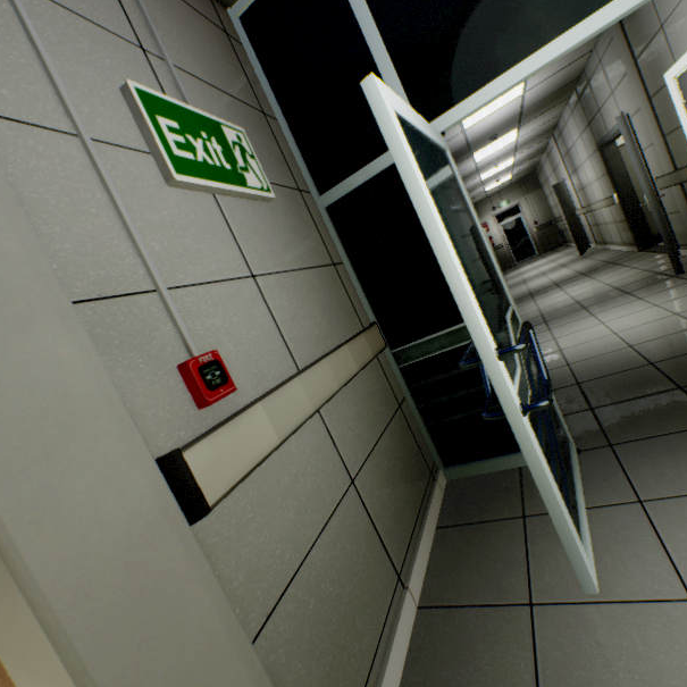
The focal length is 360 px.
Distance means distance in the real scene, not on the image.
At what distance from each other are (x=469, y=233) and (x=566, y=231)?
14.6 metres

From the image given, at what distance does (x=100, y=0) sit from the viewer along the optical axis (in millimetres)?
1337

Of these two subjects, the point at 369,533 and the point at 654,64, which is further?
the point at 654,64

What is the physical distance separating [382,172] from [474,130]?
18.1 ft

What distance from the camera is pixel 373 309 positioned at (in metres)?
2.39

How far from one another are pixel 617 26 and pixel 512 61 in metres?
4.41

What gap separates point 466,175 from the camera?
973cm

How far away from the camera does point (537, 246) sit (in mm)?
15782

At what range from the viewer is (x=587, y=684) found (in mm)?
1088

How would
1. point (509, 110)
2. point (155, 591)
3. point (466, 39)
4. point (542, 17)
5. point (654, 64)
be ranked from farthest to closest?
point (509, 110)
point (654, 64)
point (466, 39)
point (542, 17)
point (155, 591)

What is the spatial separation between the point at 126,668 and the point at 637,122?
23.5 ft

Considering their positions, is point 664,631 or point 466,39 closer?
point 664,631

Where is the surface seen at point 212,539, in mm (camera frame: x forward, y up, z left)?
(964, -518, 343)

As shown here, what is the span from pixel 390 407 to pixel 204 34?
225 cm

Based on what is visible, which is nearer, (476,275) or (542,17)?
(476,275)

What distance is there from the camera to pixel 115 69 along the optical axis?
50.2 inches

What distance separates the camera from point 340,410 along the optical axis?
5.59ft

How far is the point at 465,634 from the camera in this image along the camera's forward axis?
140cm

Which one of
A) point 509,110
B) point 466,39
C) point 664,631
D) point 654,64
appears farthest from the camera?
point 509,110

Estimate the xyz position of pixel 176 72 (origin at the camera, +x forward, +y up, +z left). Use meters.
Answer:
(1.52, 1.12, 0.69)

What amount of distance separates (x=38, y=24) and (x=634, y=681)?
2.59 m

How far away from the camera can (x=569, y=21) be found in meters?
1.66

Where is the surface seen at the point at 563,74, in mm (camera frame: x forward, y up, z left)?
(5759, 4305, -3532)
